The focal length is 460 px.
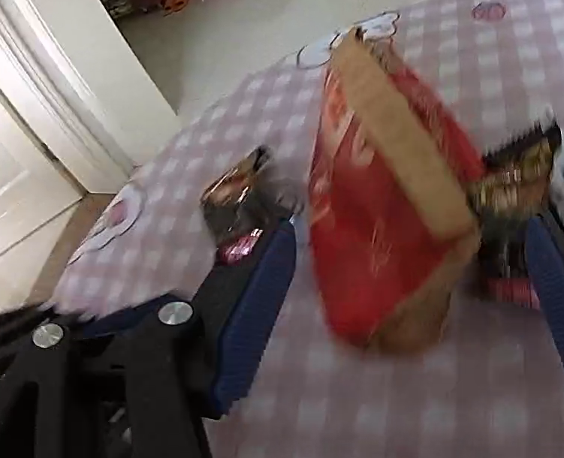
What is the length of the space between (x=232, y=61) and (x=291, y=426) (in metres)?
2.04

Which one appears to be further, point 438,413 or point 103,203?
point 103,203

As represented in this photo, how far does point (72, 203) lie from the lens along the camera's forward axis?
193.8 cm

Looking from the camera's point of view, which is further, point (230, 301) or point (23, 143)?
point (23, 143)

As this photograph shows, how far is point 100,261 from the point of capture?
0.28 m

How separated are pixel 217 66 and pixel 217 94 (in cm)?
25.1

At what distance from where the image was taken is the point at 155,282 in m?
0.25

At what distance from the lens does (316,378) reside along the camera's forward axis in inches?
6.70

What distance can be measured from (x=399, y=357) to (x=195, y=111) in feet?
6.07

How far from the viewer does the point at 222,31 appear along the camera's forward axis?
229.8 cm

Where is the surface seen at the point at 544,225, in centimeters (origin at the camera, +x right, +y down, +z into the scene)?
(6.0, 0.2, 9.6)

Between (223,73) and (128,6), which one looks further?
(128,6)

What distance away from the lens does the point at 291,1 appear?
84.22 inches

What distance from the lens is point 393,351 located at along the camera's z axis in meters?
0.16

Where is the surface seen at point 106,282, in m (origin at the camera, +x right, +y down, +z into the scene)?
(-0.107, 0.037, 0.268)

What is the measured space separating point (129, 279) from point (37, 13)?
1461 millimetres

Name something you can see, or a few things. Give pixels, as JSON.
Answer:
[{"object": "red bag", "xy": [386, 227]}, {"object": "dark wrapper", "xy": [514, 197]}]

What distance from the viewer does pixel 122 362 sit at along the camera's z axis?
8.5 centimetres
